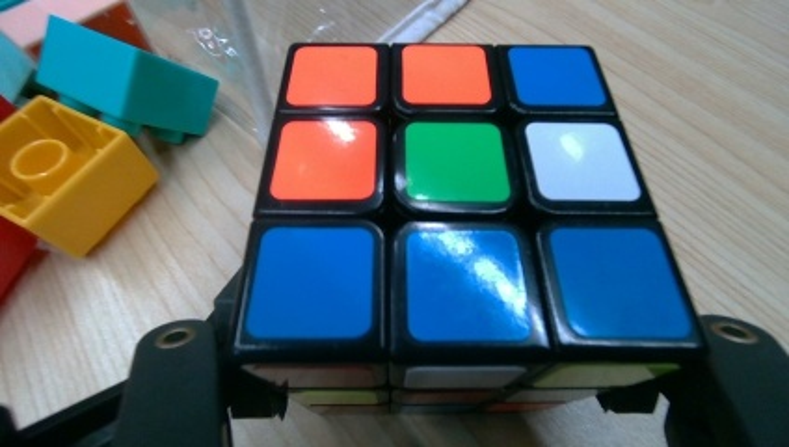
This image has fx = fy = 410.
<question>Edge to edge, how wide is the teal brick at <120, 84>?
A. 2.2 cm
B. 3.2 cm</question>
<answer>A</answer>
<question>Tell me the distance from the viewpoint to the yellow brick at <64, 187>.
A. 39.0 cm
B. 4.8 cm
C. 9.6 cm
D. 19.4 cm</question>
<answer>C</answer>
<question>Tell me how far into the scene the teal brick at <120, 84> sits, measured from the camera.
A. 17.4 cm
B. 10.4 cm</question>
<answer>B</answer>
